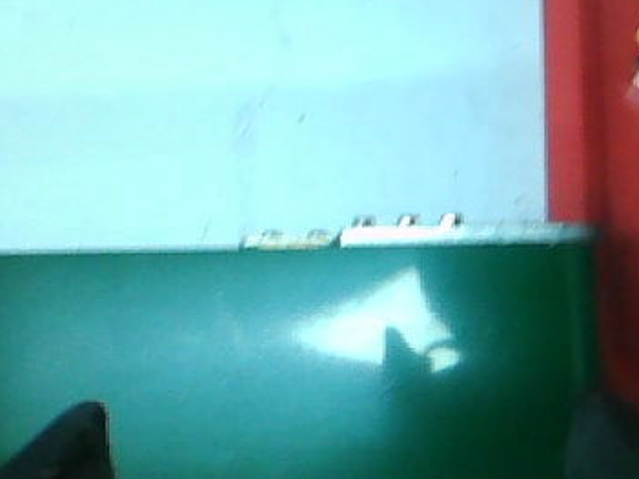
Is the camera closer to pixel (510,101) than to pixel (599,401)?

no

Is the camera closer to pixel (199,119) than to pixel (86,295)?

no

Is the camera closer to the red tray at (618,81) than to pixel (221,428)?

no

Is the camera closer to pixel (608,456) than to pixel (483,6)?

yes

If I drew a straight line from pixel (221,428) to the red tray at (618,81), how long would it be?

7.6 in

Compute the norm of the vector from pixel (608,456) to pixel (510,101).

10.2 in

If you measured straight from pixel (483,6) to pixel (86,295) with a ruler, what would you get?

7.3 in

